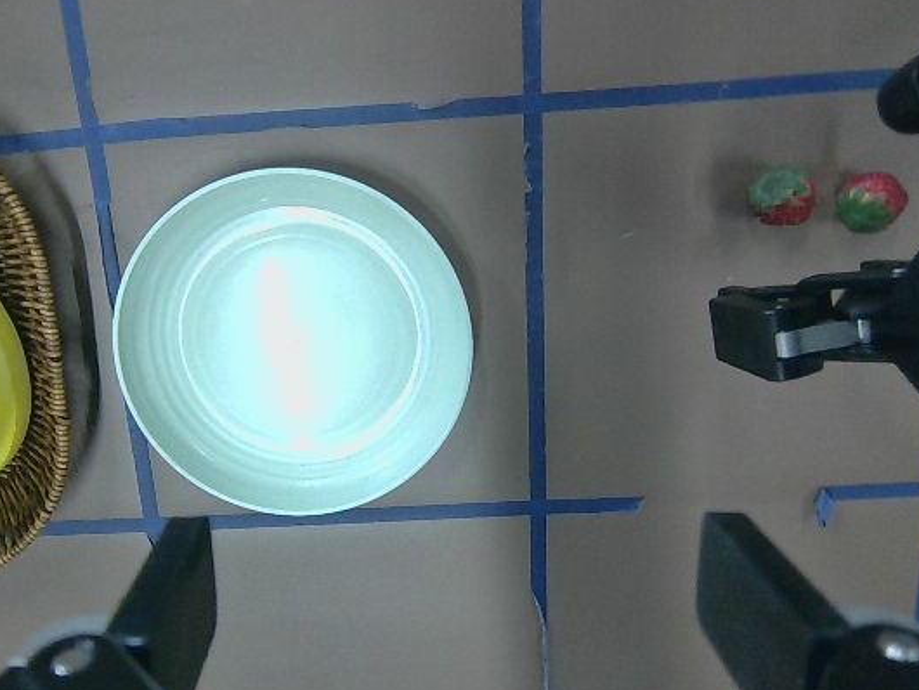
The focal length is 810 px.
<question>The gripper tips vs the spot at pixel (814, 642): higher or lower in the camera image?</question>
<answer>higher</answer>
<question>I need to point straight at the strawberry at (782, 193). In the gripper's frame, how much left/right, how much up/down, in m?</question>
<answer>right by 0.180 and up by 0.058</answer>
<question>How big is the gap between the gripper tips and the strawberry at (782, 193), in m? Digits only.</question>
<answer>0.336</answer>
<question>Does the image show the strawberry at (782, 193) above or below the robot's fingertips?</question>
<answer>above</answer>
